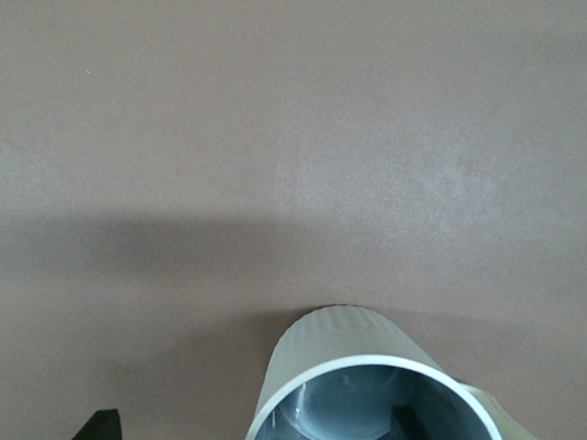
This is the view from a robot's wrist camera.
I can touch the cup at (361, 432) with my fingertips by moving 4.9 cm right, 4.0 cm down and 6.2 cm forward.
